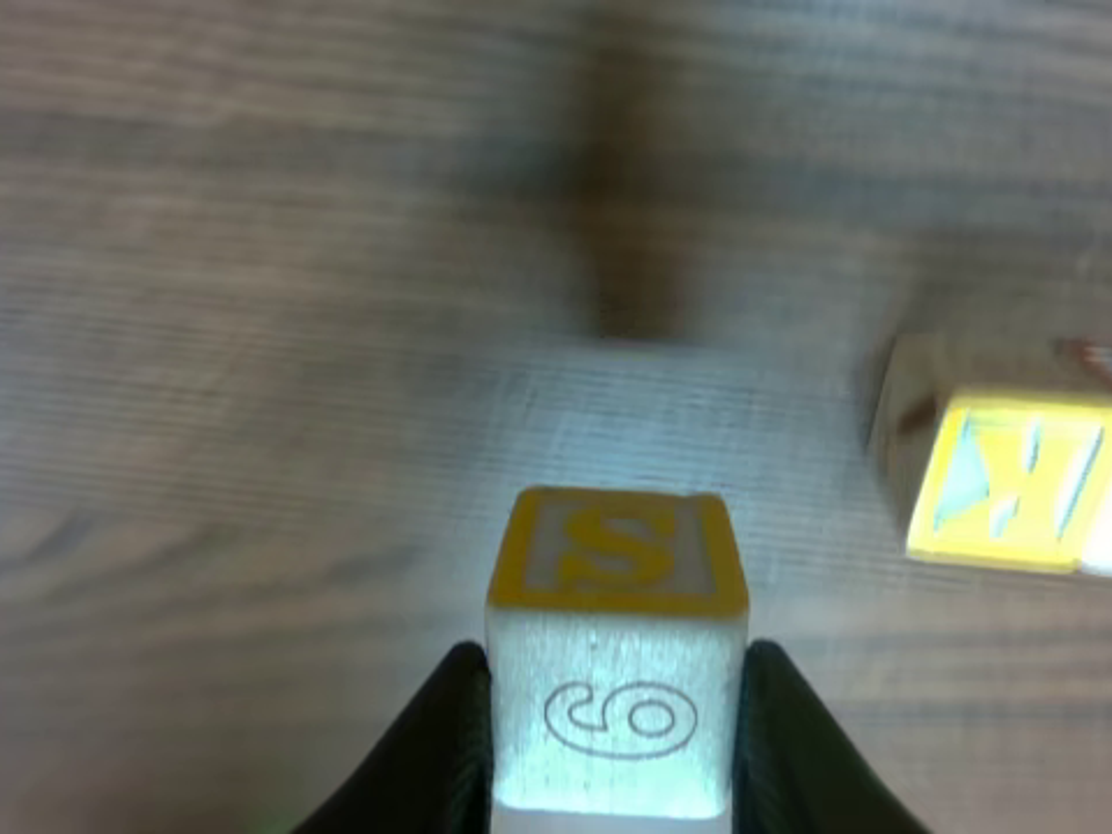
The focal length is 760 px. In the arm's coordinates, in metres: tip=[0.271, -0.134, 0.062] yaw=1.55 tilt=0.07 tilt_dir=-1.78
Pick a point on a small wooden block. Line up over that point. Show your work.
Small wooden block: at (619, 624)
Going straight down, the gripper lands at: (596, 685)
Offset right in the picture ≈ 0.003 m
Offset up in the picture ≈ 0.015 m
Picture right, in the arm's axes = (cos(yaw), sin(yaw)) = (cos(1.55), sin(1.55)) = (0.021, 1.000)
Picture up, in the arm's axes = (-sin(yaw), cos(yaw)) = (-1.000, 0.021)
Move = offset right * picture right + offset up * picture up = 0.003 * (0.021, 1.000) + 0.015 * (-1.000, 0.021) = (-0.015, 0.003) m
Goal = tip + move = (0.271, -0.134) + (-0.015, 0.003) = (0.256, -0.131) m
Distance to move = sqrt((-0.015)^2 + 0.003^2) = 0.015 m
Lined up before the move (within 0.02 m)? 0.015 < 0.02, so yes
